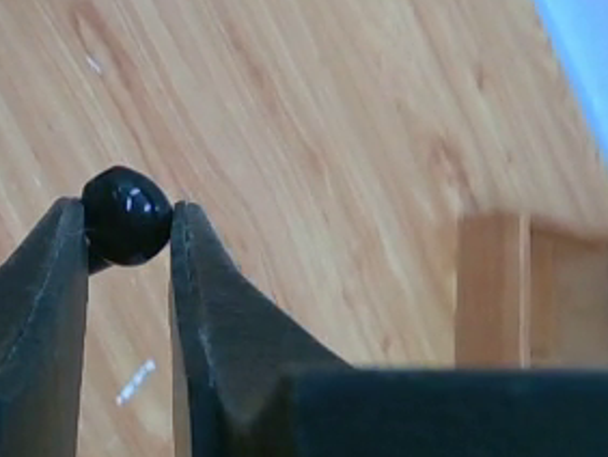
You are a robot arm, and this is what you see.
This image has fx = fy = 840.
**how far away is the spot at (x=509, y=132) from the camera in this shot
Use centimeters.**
60.3 centimeters.

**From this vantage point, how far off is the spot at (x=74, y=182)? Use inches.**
15.5 inches.

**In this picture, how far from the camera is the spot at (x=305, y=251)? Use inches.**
18.9 inches.

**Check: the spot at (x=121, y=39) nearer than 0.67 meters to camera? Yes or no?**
Yes.

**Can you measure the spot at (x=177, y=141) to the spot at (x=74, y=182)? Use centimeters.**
6.3 centimeters.

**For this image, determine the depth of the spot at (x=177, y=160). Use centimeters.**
43.1 centimeters.

